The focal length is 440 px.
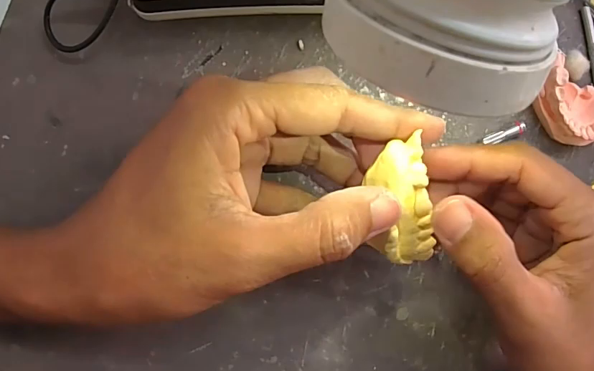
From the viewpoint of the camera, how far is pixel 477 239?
0.458 feet

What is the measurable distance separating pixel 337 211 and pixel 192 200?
0.144 ft

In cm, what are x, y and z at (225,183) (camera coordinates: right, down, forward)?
(-2.3, -0.1, 13.9)

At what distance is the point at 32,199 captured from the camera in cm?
19.3

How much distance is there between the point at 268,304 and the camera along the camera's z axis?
20.6cm

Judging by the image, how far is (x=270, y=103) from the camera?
14.1cm

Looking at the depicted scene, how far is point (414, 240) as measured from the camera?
164 millimetres

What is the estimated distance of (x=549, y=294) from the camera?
13.9 cm

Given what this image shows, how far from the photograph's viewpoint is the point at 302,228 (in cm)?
13.2

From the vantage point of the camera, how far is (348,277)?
21.2 centimetres

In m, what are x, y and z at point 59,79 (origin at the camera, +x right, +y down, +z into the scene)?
(-0.122, -0.054, 0.199)

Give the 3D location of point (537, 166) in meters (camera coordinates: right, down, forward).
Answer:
(0.091, -0.007, 0.149)

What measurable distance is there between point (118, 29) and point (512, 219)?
219mm

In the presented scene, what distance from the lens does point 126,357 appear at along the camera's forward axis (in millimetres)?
195
